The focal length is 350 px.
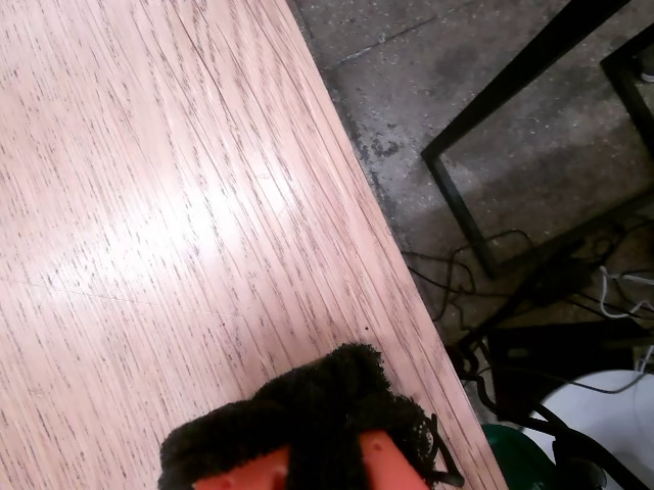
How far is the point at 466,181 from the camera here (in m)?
0.481

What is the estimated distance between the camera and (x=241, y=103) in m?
0.092

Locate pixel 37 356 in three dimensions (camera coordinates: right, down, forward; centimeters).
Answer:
(-7.0, 3.0, 9.2)

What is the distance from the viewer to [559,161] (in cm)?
47.1

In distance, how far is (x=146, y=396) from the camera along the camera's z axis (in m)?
0.093

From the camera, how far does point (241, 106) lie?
9.2cm

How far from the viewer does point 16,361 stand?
92 mm

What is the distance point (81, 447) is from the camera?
0.093 meters

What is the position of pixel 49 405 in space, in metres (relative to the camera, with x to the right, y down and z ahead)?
(-0.067, 0.043, 0.093)

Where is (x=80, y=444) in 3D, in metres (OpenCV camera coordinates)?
(-0.059, 0.054, 0.093)

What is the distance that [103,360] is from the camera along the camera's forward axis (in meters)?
0.093

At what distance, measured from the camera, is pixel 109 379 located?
0.304 feet

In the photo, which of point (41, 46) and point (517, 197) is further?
point (517, 197)

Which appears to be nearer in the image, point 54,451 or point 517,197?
point 54,451

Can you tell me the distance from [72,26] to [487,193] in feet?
1.661

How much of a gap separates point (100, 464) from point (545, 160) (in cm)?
57.0

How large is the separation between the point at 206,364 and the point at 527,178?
1.725 ft

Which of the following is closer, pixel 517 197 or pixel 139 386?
pixel 139 386

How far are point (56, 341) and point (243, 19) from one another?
0.099 meters
